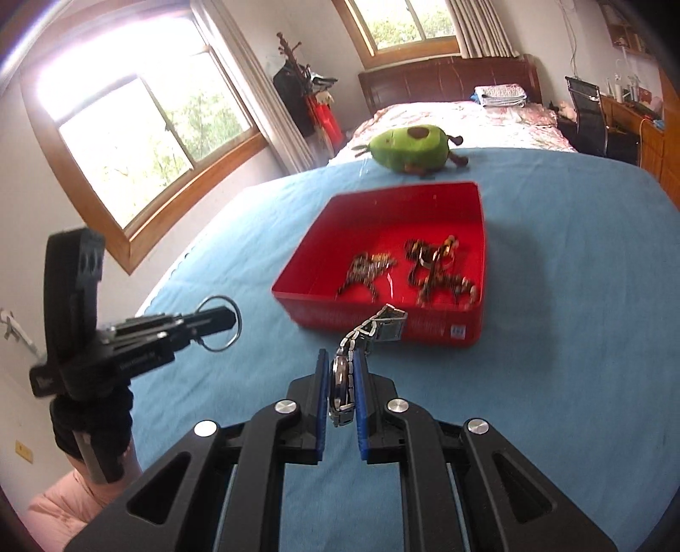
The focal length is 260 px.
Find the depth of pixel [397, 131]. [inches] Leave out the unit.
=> 19.7
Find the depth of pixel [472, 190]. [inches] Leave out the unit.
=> 13.1
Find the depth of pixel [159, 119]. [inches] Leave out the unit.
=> 46.2
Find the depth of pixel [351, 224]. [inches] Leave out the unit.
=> 18.8
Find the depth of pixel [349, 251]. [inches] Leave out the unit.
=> 17.1
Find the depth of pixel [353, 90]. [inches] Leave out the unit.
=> 87.1
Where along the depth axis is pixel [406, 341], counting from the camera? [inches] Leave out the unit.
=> 11.2
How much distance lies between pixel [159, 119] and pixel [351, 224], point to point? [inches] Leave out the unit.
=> 69.6
